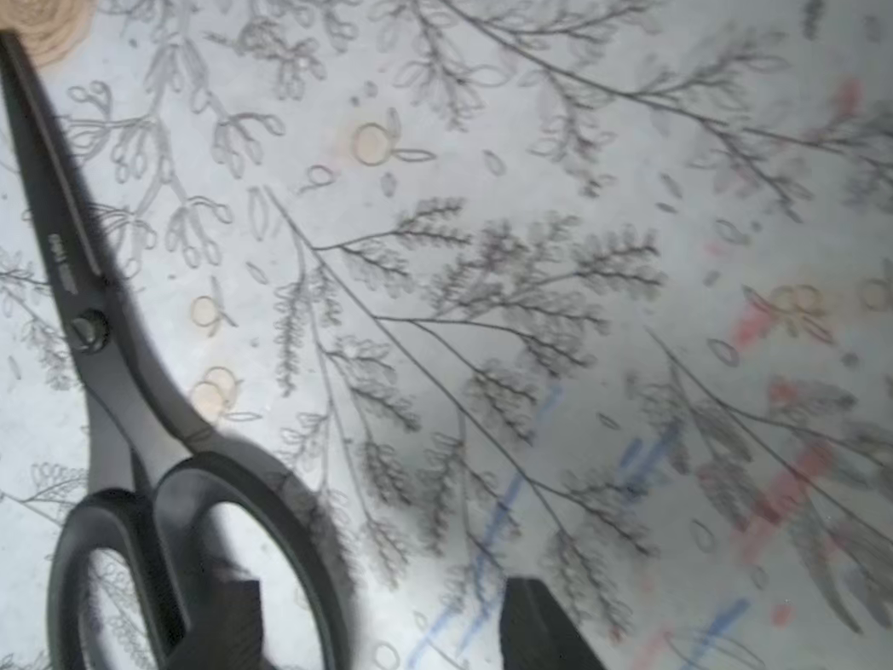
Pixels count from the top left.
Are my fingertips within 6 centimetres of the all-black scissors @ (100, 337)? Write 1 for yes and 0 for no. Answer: 0
